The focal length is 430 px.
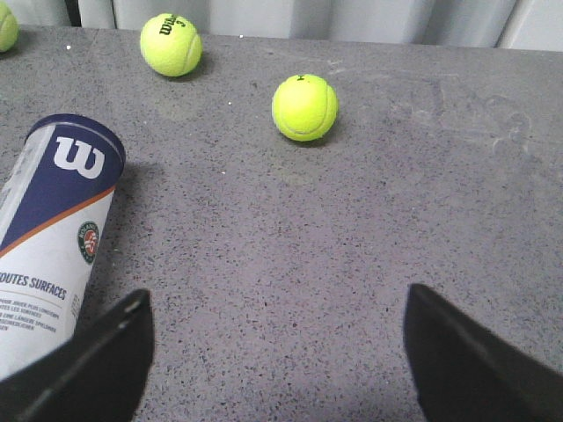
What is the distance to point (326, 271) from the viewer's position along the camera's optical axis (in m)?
0.355

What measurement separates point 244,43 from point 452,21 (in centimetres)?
29.2

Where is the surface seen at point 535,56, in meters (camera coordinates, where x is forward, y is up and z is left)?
(0.609, 0.201, -0.358)

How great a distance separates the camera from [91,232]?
0.990 ft

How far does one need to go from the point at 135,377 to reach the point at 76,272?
0.668 ft

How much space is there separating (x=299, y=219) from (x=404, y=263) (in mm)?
97

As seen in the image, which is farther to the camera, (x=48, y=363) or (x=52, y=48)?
(x=52, y=48)

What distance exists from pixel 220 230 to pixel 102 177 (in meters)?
0.105

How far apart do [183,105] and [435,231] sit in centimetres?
29.4

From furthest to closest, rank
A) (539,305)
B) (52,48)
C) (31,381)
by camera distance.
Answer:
(52,48) → (539,305) → (31,381)

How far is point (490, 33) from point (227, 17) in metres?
0.365

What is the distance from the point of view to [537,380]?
2.81 inches

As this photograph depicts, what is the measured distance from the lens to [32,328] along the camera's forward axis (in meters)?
0.243

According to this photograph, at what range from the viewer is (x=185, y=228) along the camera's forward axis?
372 mm

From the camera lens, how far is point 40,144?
31.2cm

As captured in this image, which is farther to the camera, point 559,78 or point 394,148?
point 559,78

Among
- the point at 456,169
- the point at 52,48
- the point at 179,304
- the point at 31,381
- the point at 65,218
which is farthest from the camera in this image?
the point at 52,48

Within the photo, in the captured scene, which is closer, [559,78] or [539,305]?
[539,305]

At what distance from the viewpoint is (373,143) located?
46.3 cm

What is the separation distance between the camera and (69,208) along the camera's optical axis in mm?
292

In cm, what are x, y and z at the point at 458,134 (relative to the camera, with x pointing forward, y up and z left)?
(48.4, 7.3, -20.0)

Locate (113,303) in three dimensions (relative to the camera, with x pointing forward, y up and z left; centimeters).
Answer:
(32.3, -7.6, 12.2)

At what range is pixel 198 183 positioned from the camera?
407 mm
